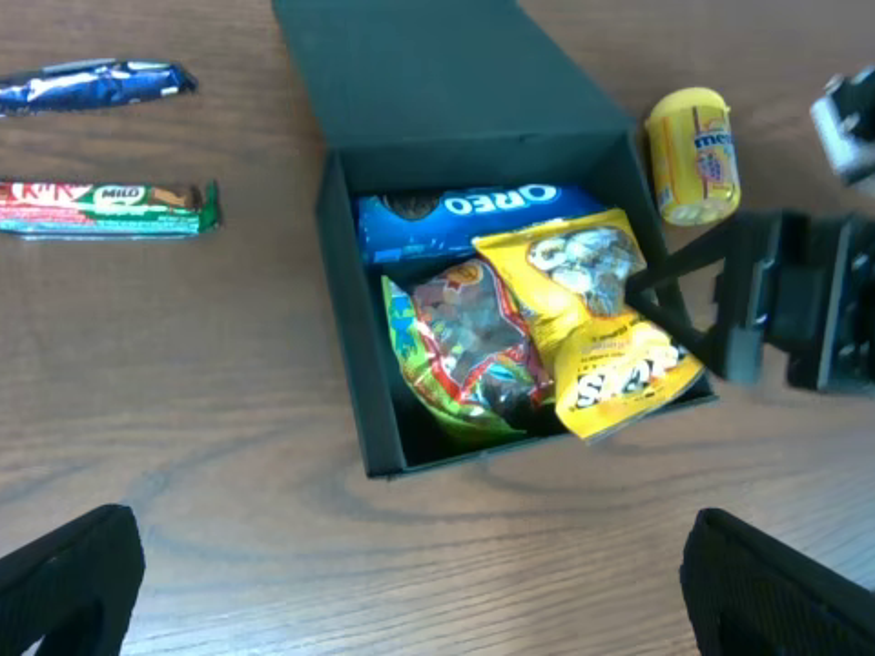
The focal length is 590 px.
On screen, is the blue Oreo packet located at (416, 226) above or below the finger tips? In the image, the blue Oreo packet located at (416, 226) is above the finger tips.
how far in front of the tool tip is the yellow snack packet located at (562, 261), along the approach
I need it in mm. It's 277 mm.
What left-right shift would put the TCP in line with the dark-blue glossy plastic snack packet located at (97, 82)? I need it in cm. It comes to 19.0 cm to the left.
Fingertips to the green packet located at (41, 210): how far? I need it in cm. roughly 33.0 cm
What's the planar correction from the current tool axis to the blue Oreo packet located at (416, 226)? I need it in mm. To center the blue Oreo packet located at (416, 226) on the tool axis, the gripper moves 5 mm to the right and 31 mm down.
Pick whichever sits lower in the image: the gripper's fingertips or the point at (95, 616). In the image, the point at (95, 616) appears lower than the gripper's fingertips.
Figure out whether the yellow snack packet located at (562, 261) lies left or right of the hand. Going by the photo, right.
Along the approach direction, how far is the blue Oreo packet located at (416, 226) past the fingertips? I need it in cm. That'd be 28.4 cm.
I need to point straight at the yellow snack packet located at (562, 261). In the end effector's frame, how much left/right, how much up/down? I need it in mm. Go 95 mm to the right and 51 mm down.
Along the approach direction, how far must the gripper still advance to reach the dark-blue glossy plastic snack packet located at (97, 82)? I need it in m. Around 0.318 m forward.
